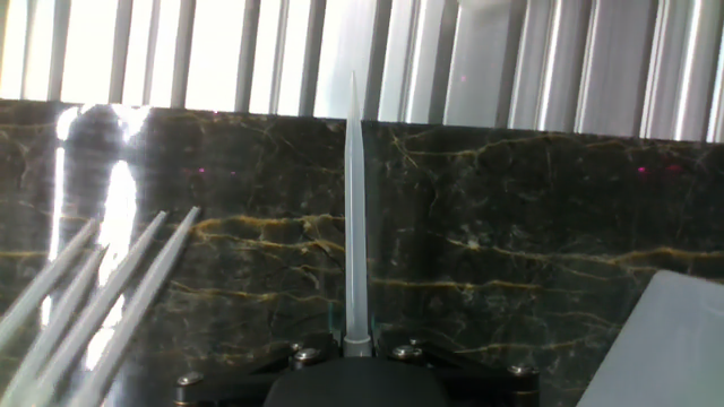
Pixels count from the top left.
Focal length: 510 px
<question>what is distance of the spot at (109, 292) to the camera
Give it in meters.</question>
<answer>It's about 0.321 m away.</answer>
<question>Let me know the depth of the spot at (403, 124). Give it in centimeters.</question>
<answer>About 31.1 cm.</answer>
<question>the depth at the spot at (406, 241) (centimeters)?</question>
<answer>It's 31.3 cm away.</answer>
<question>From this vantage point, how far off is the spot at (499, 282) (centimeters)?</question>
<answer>The spot at (499, 282) sits about 31.1 cm away.</answer>
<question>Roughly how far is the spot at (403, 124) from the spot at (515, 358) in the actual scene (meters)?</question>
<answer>Roughly 0.158 m in a straight line.</answer>
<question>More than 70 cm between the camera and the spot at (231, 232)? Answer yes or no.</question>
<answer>no</answer>
